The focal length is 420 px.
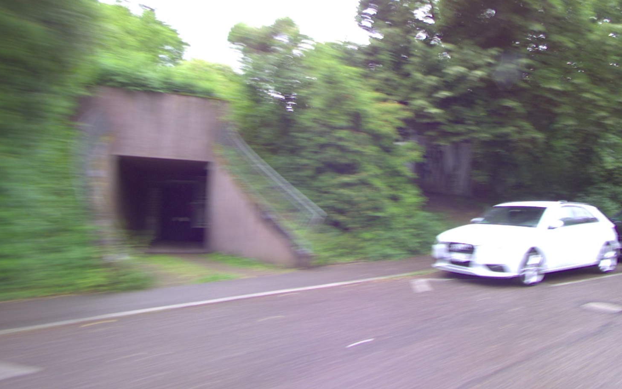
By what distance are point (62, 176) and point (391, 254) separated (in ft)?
26.5

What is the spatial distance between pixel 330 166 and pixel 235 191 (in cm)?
307

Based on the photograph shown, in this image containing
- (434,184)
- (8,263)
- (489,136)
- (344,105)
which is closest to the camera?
(8,263)

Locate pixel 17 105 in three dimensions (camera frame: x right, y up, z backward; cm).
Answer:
(-445, 130, -659)

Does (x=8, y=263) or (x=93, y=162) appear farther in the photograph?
(x=93, y=162)

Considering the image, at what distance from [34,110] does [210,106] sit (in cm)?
980

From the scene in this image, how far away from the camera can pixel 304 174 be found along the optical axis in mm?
11872

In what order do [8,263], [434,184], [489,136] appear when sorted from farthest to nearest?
[434,184] → [489,136] → [8,263]

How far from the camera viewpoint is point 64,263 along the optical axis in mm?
6512

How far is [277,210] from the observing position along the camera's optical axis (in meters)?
11.4

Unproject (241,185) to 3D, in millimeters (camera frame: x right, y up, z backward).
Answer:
(-1965, 233, -12143)

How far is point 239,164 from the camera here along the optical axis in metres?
14.4

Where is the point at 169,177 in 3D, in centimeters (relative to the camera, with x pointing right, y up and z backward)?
(-721, 84, -2187)

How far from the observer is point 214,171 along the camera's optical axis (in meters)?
15.8

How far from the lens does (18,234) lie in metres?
6.22

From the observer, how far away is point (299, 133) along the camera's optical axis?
11.9 m

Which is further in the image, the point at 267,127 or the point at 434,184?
the point at 434,184

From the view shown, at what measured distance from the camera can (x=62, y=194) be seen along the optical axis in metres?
9.67

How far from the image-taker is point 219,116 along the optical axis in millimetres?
16646

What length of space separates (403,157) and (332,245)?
137 inches

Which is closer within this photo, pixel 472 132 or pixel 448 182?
pixel 472 132

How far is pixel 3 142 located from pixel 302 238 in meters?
5.48

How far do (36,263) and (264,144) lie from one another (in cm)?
909
